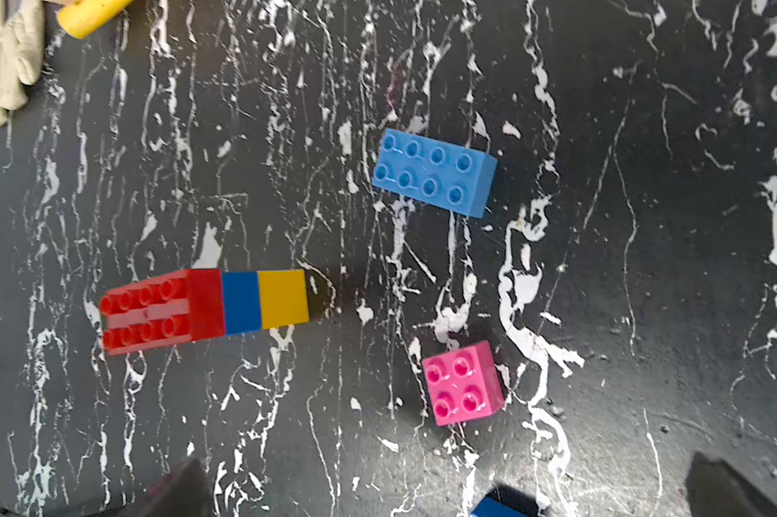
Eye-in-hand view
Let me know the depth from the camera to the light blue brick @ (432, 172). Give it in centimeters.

approximately 26.1 cm

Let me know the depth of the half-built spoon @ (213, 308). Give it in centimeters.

approximately 23.9 cm

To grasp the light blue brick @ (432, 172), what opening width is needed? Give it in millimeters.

approximately 31 mm

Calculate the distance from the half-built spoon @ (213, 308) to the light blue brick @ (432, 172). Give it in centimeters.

approximately 12.6 cm

